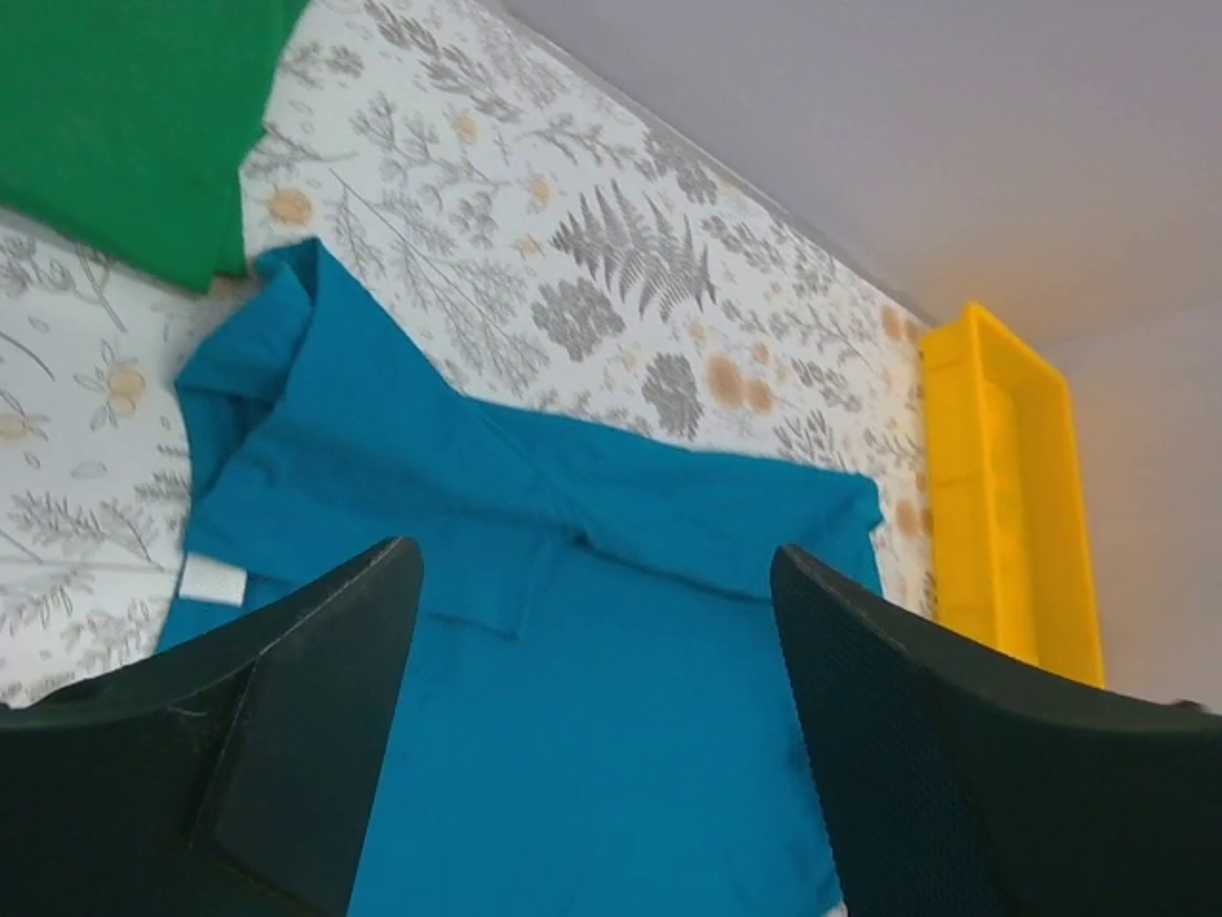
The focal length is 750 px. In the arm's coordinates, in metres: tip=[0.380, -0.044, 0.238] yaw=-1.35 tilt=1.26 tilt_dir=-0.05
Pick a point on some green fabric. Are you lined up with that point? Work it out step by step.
Green fabric: pixel (134, 100)
Where the gripper would land if lowered straight down: (244, 619)
Offset right in the picture: about -0.077 m
Offset up in the picture: about 0.203 m
Picture right, in the arm's axes = (cos(yaw), sin(yaw)) = (cos(-1.35), sin(-1.35)) = (0.219, -0.976)
Picture up, in the arm's axes = (-sin(yaw), cos(yaw)) = (0.976, 0.219)
Move = offset right * picture right + offset up * picture up = -0.077 * (0.219, -0.976) + 0.203 * (0.976, 0.219) = (0.181, 0.120) m
Target = tip + move = (0.380, -0.044) + (0.181, 0.120) = (0.561, 0.076) m
Distance to move = sqrt(0.181^2 + 0.120^2) = 0.217 m
Lined up (within 0.02 m)? 0.217 >= 0.02, so no
